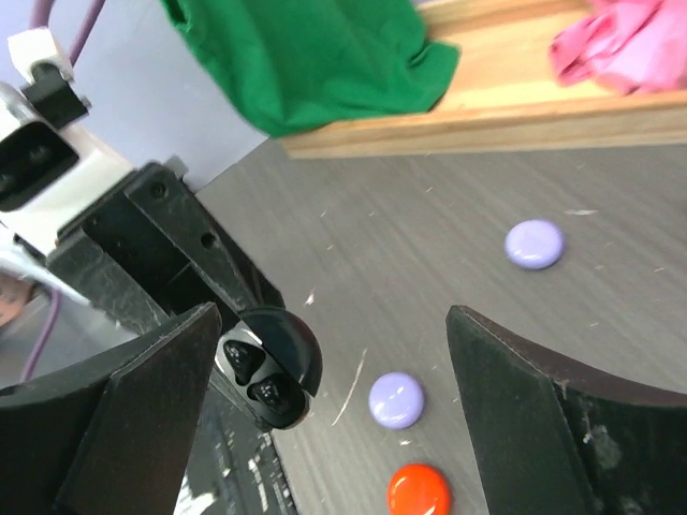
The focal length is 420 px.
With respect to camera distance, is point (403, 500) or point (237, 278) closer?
point (237, 278)

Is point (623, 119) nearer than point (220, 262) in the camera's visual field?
No

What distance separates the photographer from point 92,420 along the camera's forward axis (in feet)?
0.243

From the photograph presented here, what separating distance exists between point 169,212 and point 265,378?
0.088 meters

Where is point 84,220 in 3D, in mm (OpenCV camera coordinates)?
(-114, -19, 188)

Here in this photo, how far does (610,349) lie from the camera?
333 millimetres

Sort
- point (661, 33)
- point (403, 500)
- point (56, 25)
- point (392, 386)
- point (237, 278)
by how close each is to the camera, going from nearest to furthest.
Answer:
point (237, 278) < point (403, 500) < point (392, 386) < point (661, 33) < point (56, 25)

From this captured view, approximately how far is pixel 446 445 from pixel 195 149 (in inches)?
23.09

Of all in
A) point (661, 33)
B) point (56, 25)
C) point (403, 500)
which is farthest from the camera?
point (56, 25)

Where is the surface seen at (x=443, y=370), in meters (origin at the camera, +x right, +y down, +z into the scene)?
(0.096, 0.098, 0.382)

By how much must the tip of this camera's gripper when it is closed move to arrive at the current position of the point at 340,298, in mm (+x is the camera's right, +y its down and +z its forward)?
(6, 23, 320)

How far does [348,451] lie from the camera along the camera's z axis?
0.383 metres

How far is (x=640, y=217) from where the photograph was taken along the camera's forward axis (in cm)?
37.2

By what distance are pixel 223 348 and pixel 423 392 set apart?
0.833 feet

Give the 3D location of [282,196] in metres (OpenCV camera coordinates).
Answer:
(-0.077, -0.092, 0.596)

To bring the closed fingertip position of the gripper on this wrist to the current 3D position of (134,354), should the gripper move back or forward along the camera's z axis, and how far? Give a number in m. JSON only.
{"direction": "back", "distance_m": 0.054}

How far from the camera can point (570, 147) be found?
0.435 metres

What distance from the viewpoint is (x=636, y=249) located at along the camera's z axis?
0.361 metres

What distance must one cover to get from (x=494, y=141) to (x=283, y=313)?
0.383 metres

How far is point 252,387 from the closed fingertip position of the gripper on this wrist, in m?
0.052

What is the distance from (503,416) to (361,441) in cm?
31.1

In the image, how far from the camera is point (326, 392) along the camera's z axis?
421mm

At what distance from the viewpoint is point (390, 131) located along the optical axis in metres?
0.505

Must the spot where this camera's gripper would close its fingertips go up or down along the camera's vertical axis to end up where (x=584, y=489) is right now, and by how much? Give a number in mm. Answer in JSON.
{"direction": "down", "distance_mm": 20}

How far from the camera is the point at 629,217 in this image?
37.6 centimetres

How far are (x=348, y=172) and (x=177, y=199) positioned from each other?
0.389 metres

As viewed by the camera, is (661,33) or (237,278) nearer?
(237,278)
